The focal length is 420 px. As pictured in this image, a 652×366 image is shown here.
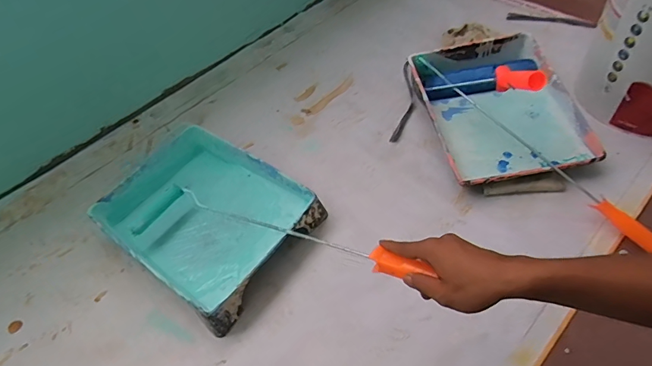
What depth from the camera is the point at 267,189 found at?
0.765 meters

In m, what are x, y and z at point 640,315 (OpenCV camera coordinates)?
(0.271, 0.114, 0.359)

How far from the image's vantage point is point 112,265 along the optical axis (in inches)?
28.94

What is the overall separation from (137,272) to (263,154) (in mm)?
322

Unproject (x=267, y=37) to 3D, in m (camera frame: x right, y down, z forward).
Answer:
(-0.150, -0.377, 1.078)

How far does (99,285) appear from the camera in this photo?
0.716 metres

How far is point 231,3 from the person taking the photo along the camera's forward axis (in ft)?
4.454

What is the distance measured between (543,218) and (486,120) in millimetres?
206

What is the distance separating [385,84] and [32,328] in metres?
0.823

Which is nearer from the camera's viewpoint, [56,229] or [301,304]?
[301,304]

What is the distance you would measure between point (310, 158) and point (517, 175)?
38.1 centimetres

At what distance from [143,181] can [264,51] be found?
455 mm

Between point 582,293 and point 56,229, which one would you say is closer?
point 582,293

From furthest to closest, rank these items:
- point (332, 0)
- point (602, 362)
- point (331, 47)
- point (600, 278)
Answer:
point (332, 0)
point (331, 47)
point (602, 362)
point (600, 278)

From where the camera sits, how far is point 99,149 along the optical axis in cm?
91.0

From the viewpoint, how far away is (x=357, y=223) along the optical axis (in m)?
0.756

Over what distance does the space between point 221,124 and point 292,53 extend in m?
0.256

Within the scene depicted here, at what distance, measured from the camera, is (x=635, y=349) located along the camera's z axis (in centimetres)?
52.9

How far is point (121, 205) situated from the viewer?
770 millimetres

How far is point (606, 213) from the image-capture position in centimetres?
65.5

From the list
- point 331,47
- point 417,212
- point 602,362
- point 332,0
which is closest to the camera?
point 602,362

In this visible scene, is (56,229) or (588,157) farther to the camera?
(56,229)

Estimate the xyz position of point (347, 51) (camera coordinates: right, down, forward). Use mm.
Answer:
(51, -318, 1006)
